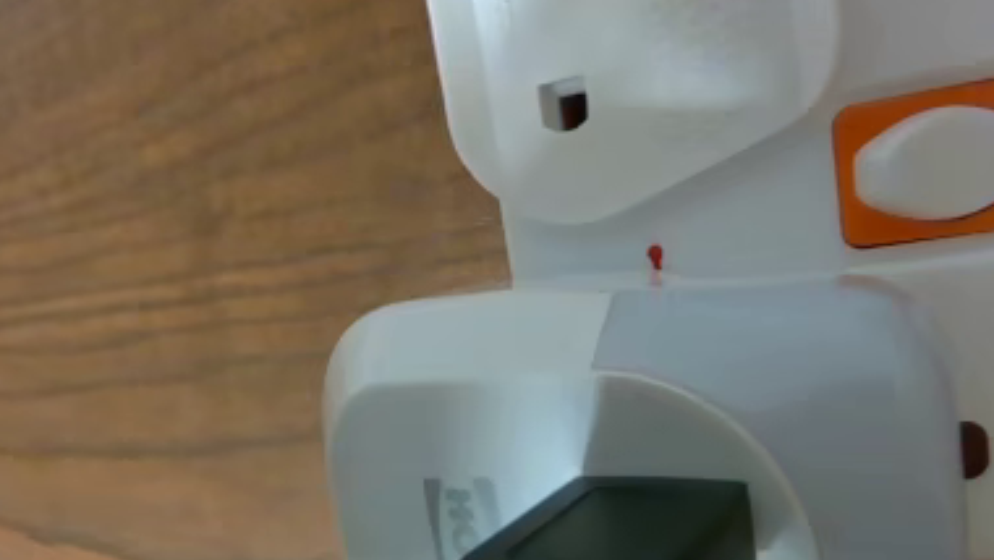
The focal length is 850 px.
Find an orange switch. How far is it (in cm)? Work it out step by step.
Position in the image: (924, 155)
Edge pixels: (939, 90), (957, 233)
Span in the image = sqrt((957 - 939)^2 + (233 - 90)^2) = 144 px
True span ≈ 1.5 cm
Depth = focal length * true span / span in the image = 850 * 1.5 / 144 = 8.9 cm
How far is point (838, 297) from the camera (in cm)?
7.5
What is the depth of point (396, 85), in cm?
14.6
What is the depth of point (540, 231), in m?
0.109
